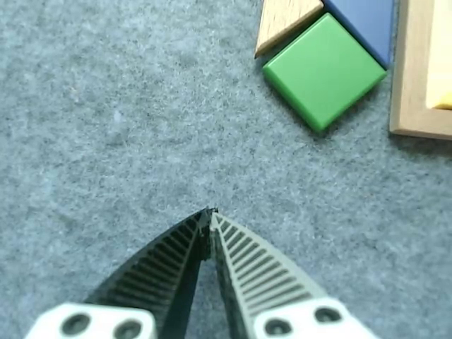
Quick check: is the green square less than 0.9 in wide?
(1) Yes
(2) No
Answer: (2) No
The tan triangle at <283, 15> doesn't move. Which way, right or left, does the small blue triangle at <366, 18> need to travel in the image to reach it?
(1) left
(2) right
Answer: (1) left
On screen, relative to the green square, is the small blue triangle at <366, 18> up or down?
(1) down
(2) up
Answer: (2) up
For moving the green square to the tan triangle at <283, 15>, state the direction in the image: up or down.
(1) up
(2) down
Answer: (1) up
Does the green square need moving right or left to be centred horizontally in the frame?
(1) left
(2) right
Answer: (1) left
